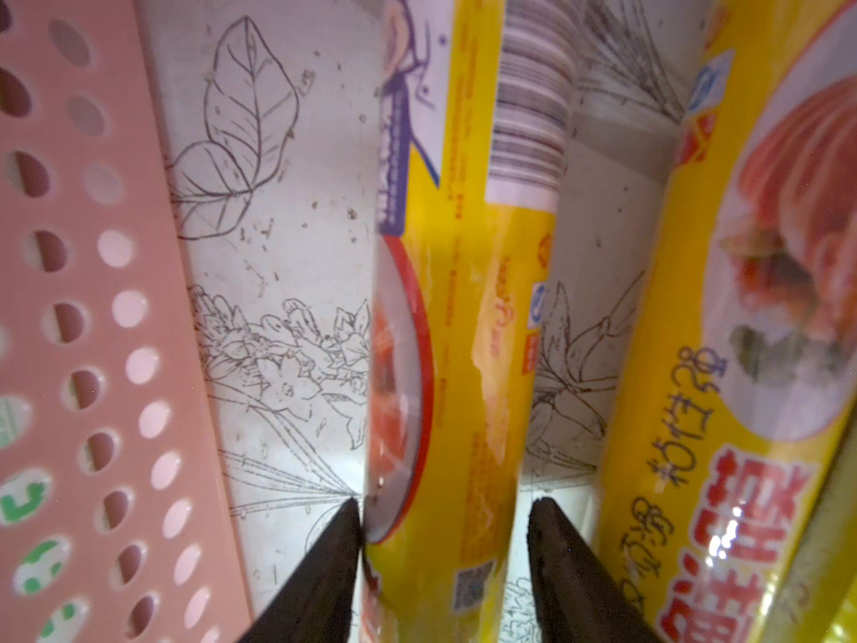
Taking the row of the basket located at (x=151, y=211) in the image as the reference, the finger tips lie below it.
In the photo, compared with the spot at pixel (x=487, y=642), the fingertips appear higher.
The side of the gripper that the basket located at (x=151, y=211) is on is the left.
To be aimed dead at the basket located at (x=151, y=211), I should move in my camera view up.
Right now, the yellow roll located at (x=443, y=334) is 55 millimetres from the gripper tips.
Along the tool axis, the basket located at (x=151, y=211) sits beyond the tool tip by 40 millimetres.
